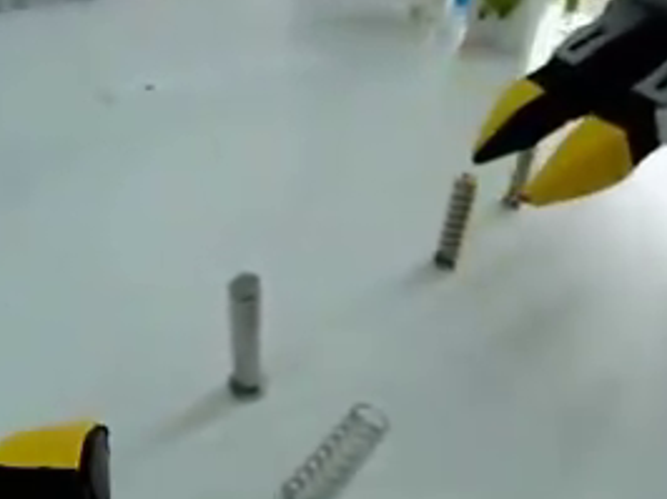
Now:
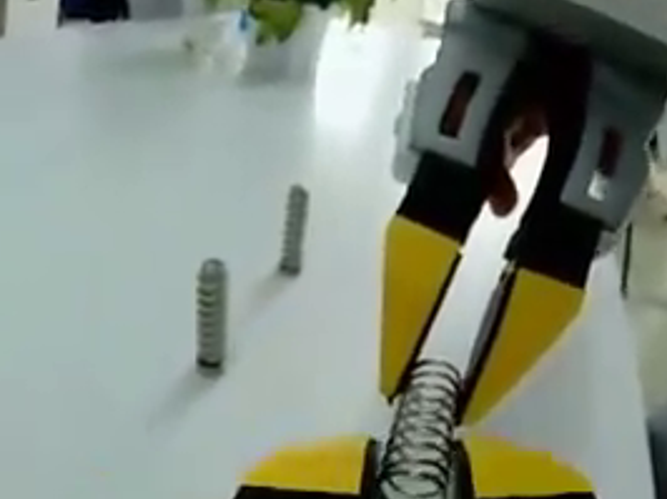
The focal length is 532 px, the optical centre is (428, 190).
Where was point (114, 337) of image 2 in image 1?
[362, 232]
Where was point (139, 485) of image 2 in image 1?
[377, 339]
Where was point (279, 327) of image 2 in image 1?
[508, 241]
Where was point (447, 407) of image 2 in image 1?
moved
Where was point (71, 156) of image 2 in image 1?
[313, 92]
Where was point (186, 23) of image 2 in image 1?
out of view
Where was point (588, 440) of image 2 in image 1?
out of view
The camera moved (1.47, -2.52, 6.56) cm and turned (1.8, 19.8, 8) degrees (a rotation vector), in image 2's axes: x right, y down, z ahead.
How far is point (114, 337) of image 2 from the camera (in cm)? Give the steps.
Same point in image 1: (362, 232)
Lens distortion: too large to triangulate
Depth by eye: about 22.8 cm
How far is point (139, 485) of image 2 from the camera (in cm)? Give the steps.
Same point in image 1: (377, 339)
Lens distortion: too large to triangulate
Depth by eye: about 15.8 cm
